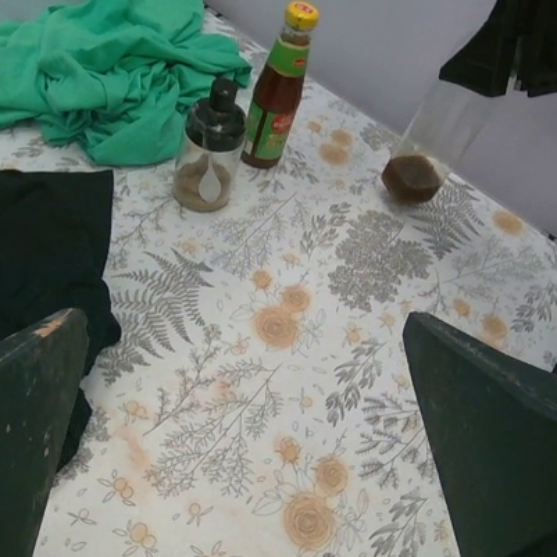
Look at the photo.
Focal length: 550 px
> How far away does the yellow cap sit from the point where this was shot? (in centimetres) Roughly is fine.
Around 51 centimeters.
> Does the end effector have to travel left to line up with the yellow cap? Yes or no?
No.
